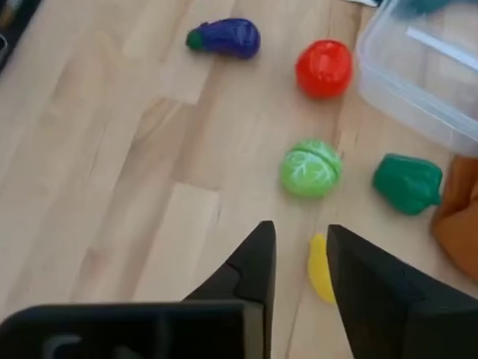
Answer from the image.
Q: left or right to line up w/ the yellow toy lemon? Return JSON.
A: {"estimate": "right"}
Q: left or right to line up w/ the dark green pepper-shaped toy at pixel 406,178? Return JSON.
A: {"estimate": "right"}
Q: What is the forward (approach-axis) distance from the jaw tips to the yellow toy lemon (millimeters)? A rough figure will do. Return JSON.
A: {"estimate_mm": 118}
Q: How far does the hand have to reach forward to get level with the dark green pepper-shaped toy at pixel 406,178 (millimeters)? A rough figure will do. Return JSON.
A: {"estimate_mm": 158}
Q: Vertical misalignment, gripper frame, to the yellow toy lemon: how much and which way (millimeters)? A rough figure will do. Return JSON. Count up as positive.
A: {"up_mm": -91}
